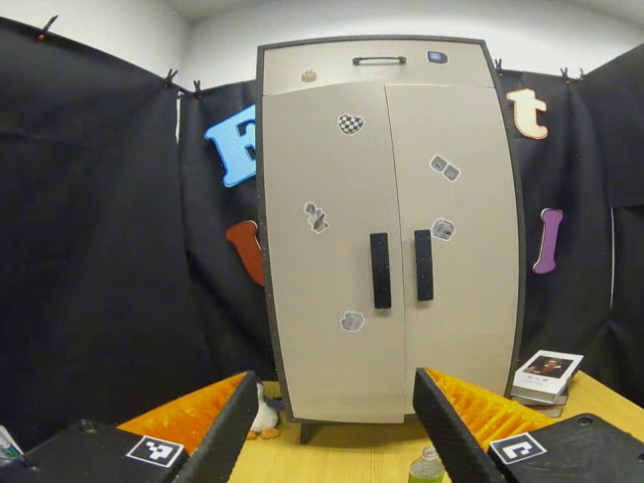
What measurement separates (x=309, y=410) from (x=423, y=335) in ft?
0.946

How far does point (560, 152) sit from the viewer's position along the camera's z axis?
0.943 meters

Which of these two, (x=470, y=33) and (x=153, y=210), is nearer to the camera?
(x=153, y=210)

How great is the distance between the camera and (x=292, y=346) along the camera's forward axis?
1.845 feet

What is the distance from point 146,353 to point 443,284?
3.223ft

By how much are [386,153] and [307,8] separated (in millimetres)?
1762

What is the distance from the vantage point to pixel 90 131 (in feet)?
2.425

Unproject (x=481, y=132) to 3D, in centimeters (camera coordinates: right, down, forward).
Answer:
(28.7, -22.5, 49.9)

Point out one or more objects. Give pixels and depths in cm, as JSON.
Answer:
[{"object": "tall grey cabinet", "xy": [386, 241], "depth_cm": 48.6}, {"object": "wooden table", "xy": [336, 479], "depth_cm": 47.5}]

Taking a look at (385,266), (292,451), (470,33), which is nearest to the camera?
(385,266)

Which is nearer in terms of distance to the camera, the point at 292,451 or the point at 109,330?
the point at 292,451

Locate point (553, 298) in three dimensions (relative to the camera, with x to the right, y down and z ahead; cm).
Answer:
(85.3, 24.5, 94.9)

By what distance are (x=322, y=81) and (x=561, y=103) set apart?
109.2 centimetres

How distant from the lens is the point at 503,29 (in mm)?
1197

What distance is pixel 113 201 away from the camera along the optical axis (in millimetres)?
864

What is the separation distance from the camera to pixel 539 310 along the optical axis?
3.160ft

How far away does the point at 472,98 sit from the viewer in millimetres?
497

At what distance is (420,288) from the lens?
1.554 feet
